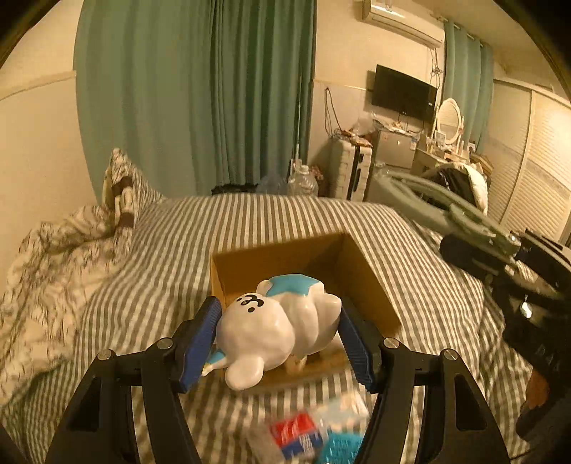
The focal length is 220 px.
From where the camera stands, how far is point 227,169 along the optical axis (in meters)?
2.13

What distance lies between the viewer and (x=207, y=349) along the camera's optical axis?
0.277ft

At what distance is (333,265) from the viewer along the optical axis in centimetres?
38.6

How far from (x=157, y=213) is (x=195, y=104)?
4.067ft

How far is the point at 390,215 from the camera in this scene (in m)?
0.58

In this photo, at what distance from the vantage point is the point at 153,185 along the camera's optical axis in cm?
98.8

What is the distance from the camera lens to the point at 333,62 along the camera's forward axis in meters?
1.44

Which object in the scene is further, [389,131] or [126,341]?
[389,131]

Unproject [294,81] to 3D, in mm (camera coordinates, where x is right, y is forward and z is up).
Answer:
(160, 1620, 1508)

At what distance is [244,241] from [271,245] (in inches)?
6.46

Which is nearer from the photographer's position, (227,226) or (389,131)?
(227,226)

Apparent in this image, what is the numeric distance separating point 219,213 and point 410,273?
19.21 inches

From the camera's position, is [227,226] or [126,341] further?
[227,226]

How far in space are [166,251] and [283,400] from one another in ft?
1.24

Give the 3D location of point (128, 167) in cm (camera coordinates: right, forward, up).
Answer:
(-34.8, 40.4, 18.1)

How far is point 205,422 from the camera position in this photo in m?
0.20

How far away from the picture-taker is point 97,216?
396mm
